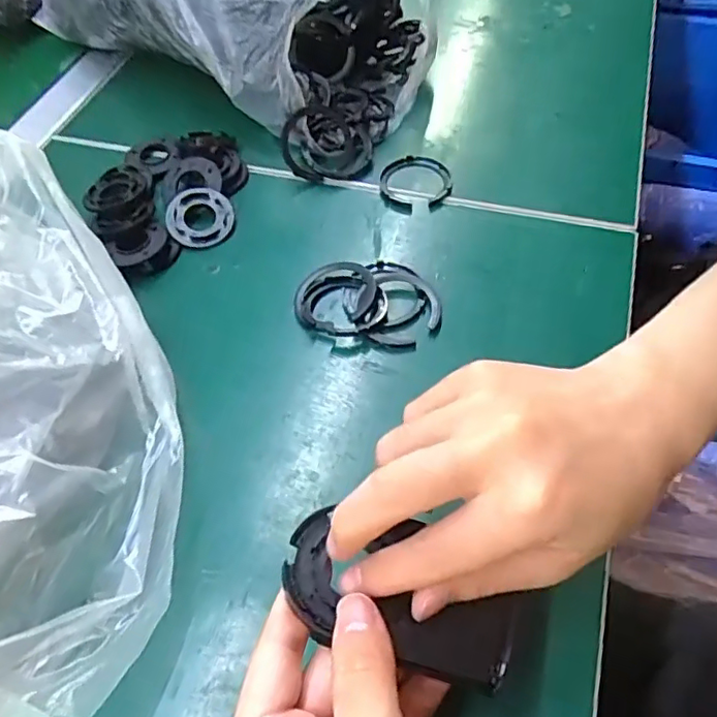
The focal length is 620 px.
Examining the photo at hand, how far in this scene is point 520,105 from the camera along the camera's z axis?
1.535 feet

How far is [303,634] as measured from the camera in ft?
0.733

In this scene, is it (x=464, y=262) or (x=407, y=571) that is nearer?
(x=407, y=571)

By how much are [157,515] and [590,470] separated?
7.66 inches

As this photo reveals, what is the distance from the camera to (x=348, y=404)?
0.337 meters

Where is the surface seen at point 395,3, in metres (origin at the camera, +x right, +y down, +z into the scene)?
(0.029, -0.278, 0.482)

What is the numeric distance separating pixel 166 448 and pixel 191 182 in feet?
0.711

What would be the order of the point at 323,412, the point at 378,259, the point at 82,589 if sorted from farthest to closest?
the point at 378,259, the point at 323,412, the point at 82,589

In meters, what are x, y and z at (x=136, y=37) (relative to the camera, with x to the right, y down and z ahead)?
(-0.179, -0.259, 0.498)

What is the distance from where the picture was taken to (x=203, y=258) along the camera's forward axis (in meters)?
0.405

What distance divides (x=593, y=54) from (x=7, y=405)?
53.1 cm

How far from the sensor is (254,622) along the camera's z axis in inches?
10.85

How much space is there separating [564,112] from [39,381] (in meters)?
0.408

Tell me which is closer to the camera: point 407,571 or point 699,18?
point 407,571

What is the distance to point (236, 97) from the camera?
0.447 m

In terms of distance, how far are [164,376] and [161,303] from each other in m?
0.063

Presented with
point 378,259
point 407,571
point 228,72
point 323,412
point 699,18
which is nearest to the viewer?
point 407,571

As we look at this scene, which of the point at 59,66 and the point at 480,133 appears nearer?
the point at 480,133

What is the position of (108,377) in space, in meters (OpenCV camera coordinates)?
(-0.129, 0.010, 0.318)

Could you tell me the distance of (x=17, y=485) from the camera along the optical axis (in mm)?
256

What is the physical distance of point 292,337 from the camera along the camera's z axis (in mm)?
368

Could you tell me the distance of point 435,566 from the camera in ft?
0.708
